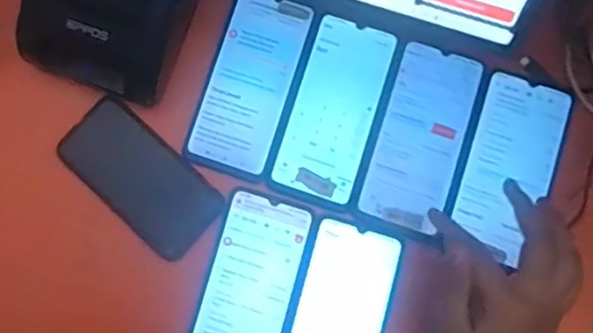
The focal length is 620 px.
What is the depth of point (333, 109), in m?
0.536
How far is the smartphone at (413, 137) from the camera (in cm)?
53.5
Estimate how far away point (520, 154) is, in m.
0.519
